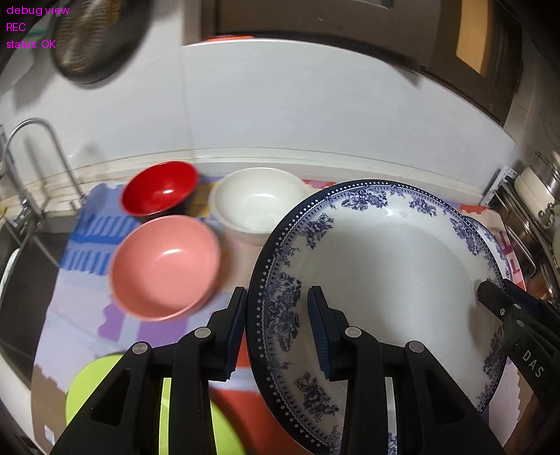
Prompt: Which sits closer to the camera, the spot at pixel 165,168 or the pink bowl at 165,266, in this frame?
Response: pink bowl at 165,266

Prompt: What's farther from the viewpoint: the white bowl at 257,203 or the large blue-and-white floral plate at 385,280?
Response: white bowl

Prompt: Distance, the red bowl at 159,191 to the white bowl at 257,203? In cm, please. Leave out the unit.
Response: 15.8

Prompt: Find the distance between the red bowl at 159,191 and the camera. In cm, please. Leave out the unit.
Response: 29.6

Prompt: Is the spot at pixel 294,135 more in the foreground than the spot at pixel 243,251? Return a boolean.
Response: False

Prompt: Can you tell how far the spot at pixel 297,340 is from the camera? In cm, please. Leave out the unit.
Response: 10.7

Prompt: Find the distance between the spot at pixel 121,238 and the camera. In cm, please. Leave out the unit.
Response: 27.0

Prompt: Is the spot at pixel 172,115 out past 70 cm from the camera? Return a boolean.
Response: False

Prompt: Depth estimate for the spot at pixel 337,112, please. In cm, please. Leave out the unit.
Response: 28.2

